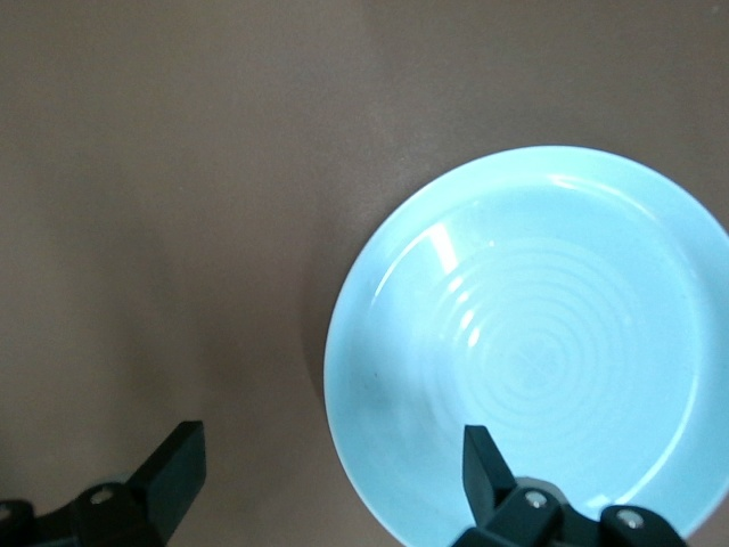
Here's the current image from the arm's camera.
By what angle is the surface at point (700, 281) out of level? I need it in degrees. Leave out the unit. 24
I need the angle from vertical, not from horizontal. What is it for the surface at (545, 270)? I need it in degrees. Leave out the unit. 89
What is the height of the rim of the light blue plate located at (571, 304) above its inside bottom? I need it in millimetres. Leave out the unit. 12
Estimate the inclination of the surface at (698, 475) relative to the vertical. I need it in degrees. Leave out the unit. 59
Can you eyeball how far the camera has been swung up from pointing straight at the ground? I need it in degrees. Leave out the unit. 3
